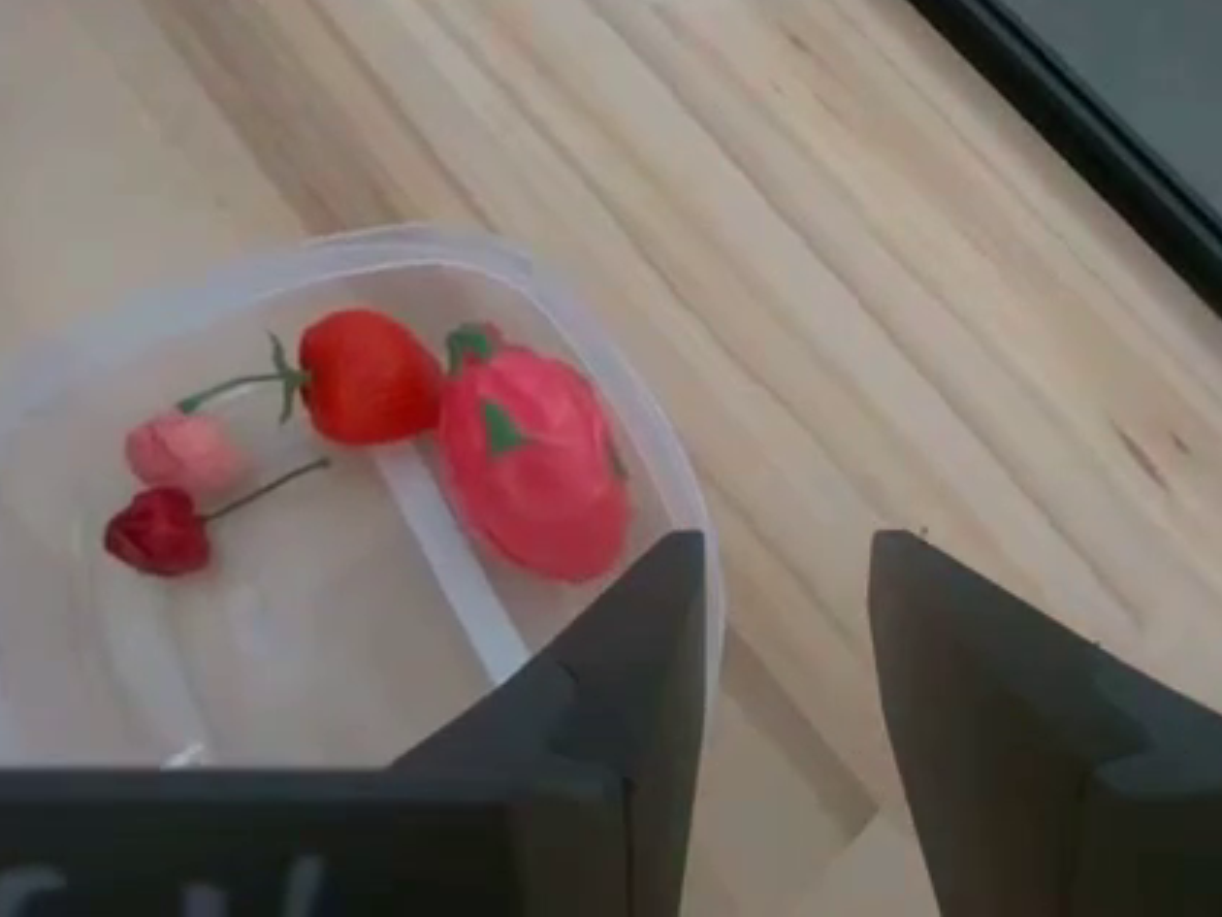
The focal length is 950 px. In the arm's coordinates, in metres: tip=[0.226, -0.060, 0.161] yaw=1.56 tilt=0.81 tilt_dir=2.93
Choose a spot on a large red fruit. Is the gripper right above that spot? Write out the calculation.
Large red fruit: at (530, 461)
Where the gripper would land: (619, 721)
Gap right in the picture ≈ -0.032 m
Gap up in the picture ≈ 0.059 m
Picture right, in the arm's axes = (cos(yaw), sin(yaw)) = (cos(1.56), sin(1.56)) = (0.011, 1.000)
Picture up, in the arm's axes = (-sin(yaw), cos(yaw)) = (-1.000, 0.011)
Move = gap right × picture right + gap up × picture up = -0.032 × (0.011, 1.000) + 0.059 × (-1.000, 0.011) = (-0.059, -0.031) m
New position = tip + move = (0.226, -0.060) + (-0.059, -0.031) = (0.167, -0.091) m
Distance to move = √((-0.059)² + (-0.031)²) = 0.067 m
Lined up (within 0.02 m)? 0.067 ≥ 0.02, so no
